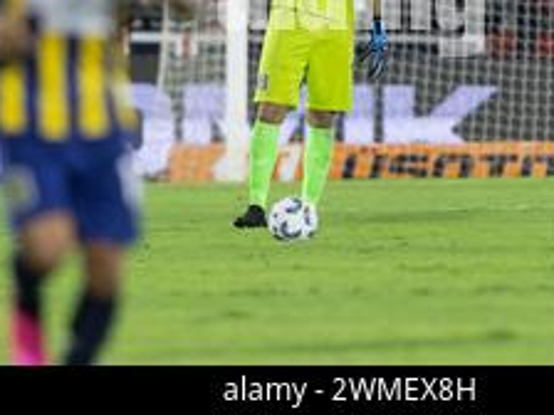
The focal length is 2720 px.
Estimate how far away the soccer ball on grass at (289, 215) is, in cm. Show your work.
Opposite edges: (266, 218), (318, 218)
Actual span ~ 27.8 cm
Apparent span = 318 - 266 = 52 px
Depth = focal length * actual span / apparent span = 2720 * 27.8 / 52 = 1454.2 cm
